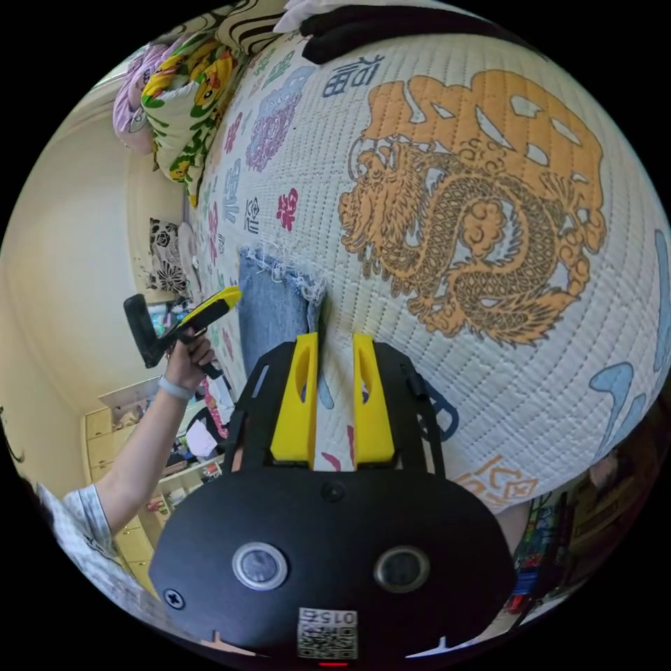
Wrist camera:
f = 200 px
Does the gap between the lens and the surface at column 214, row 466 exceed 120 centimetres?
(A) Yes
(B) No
(A)
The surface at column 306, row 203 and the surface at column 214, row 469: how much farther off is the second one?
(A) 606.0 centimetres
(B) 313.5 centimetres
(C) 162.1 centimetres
(C)
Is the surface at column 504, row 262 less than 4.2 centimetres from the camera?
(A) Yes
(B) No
(B)
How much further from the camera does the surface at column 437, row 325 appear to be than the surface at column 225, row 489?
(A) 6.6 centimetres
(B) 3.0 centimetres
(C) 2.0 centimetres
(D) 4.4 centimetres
(A)
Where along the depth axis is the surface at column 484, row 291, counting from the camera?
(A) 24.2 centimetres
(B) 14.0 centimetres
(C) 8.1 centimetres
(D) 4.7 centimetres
(C)
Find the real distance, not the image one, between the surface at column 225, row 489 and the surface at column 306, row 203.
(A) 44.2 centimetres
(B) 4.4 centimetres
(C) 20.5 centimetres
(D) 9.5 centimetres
(C)
